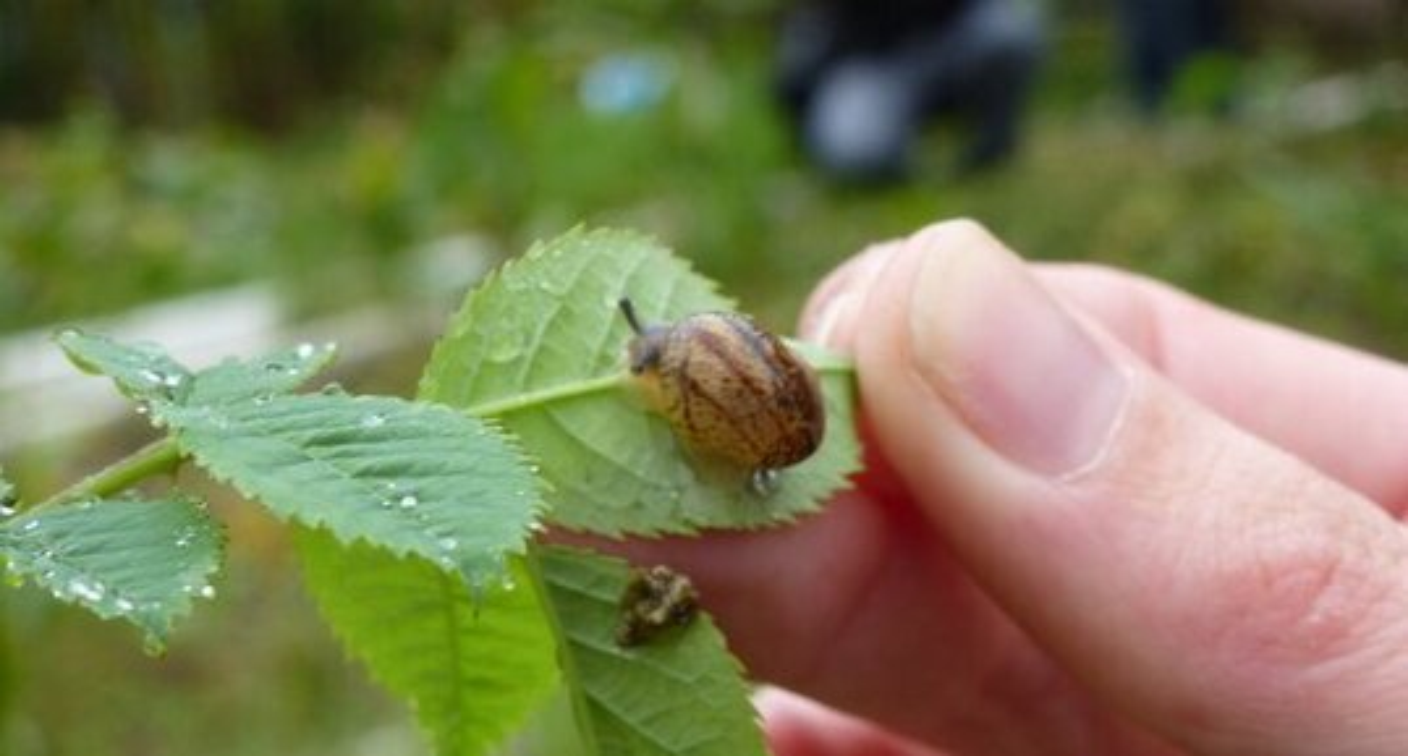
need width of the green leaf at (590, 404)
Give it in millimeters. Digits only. 19
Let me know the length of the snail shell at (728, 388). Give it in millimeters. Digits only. 16
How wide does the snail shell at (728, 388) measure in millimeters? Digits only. 9
